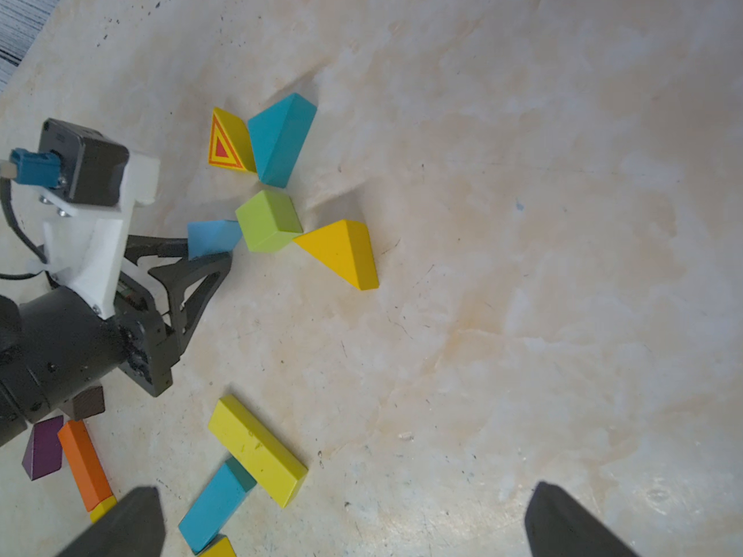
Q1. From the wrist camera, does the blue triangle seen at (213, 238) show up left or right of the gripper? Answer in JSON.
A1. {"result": "left"}

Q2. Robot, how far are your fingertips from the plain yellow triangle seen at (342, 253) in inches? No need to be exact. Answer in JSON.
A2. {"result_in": 6}

